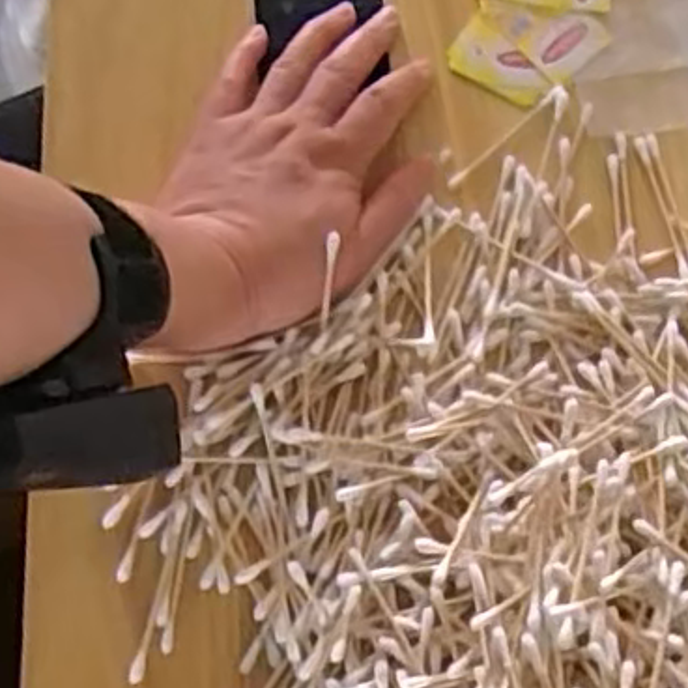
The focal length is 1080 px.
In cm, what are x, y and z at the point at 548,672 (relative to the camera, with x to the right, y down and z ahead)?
(7.5, 12.1, 39.3)

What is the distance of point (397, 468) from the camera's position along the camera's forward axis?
44.8 cm

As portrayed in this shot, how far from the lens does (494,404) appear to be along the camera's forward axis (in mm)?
447

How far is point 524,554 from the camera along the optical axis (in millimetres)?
417

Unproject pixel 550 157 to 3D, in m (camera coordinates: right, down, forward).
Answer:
(0.097, -0.087, 0.496)

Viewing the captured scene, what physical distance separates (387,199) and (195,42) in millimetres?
153

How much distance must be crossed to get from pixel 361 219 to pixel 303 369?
6.8cm

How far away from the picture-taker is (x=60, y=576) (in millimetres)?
471

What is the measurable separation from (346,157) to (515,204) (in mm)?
80

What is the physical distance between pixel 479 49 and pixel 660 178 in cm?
10.8

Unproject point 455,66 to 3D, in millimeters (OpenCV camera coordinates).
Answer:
(54, -133, 513)

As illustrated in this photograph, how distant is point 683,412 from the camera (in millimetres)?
436

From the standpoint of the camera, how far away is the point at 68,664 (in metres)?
0.468

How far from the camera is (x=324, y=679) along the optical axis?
0.434m

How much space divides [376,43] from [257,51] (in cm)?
5.7

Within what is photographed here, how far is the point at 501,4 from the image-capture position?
0.517 meters

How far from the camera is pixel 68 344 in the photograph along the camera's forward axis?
367 millimetres

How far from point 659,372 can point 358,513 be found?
13.9 cm
